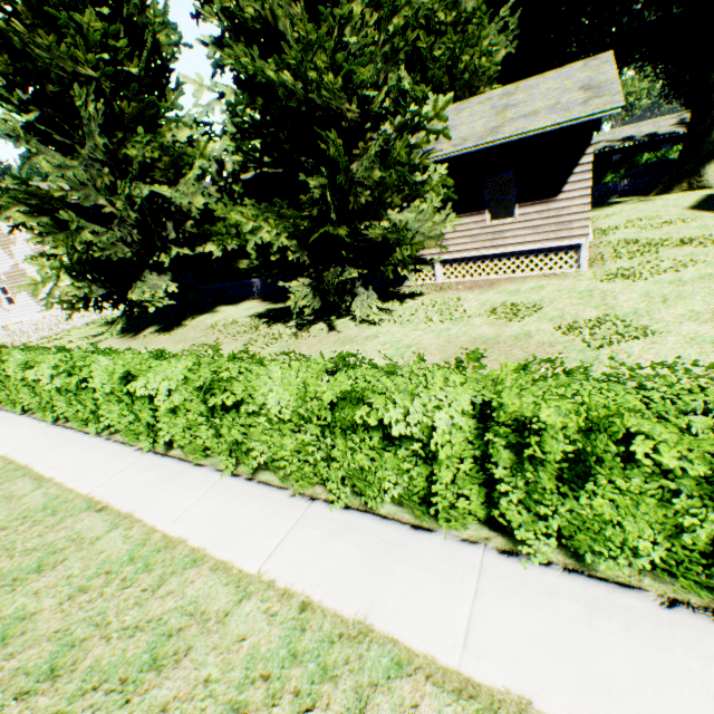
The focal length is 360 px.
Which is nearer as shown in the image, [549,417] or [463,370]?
[549,417]

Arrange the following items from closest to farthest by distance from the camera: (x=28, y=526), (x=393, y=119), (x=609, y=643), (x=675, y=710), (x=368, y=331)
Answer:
(x=675, y=710) < (x=609, y=643) < (x=28, y=526) < (x=368, y=331) < (x=393, y=119)

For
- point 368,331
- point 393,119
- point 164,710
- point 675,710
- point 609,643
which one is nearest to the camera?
point 675,710

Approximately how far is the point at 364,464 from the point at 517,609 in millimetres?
1902

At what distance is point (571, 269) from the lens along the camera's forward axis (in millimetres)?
12281

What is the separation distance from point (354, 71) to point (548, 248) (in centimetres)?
820

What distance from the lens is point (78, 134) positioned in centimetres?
1503

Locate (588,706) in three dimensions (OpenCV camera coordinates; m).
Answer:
(1.61, 2.43, 2.48)

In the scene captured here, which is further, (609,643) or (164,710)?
(164,710)

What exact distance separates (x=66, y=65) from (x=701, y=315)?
20.2m

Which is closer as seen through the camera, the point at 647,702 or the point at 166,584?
the point at 647,702

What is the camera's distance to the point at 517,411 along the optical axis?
298 centimetres

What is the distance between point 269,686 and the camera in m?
2.97

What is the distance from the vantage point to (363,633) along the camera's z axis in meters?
3.19

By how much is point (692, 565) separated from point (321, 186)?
9.92 metres

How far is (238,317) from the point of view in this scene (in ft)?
54.2

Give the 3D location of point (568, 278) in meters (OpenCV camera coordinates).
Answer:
(6.94, -2.58, 11.72)

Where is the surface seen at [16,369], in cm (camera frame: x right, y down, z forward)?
(-840, 32, 880)

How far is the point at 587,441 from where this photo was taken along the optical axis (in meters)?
2.85

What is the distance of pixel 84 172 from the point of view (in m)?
13.5

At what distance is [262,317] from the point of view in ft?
49.9

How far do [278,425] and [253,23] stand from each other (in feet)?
33.5

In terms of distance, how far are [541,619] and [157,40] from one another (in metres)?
21.4
